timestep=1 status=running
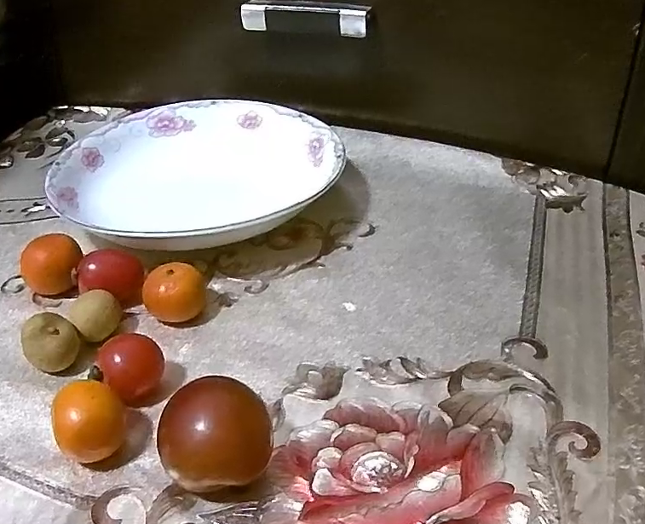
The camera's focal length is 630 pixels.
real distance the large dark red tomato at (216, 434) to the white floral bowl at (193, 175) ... 246mm
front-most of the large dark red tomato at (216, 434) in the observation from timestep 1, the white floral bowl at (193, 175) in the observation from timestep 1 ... the large dark red tomato
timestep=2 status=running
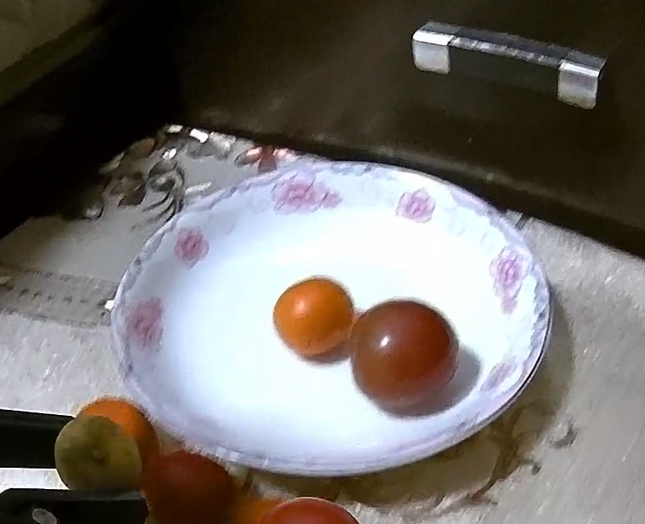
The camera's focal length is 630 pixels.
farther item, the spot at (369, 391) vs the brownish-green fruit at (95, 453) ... the spot at (369, 391)
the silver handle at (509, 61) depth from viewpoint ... 277mm
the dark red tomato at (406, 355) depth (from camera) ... 223mm
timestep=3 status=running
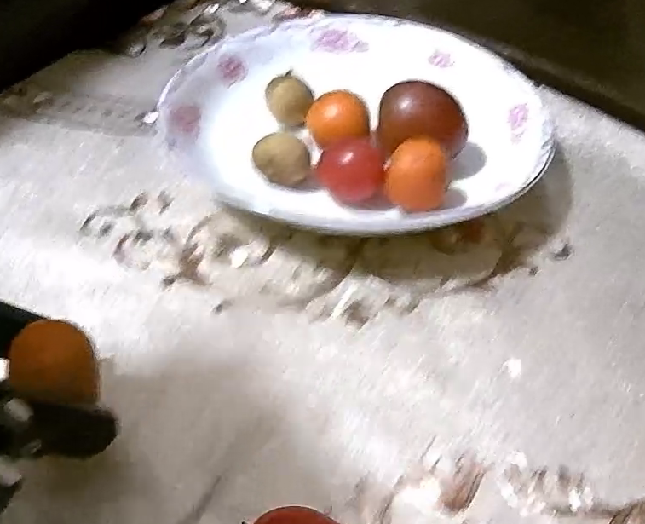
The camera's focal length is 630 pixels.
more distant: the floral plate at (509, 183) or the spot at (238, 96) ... the spot at (238, 96)
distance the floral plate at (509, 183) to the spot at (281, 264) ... 102mm
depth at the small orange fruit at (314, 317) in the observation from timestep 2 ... 254mm
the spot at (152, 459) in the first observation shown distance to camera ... 234mm
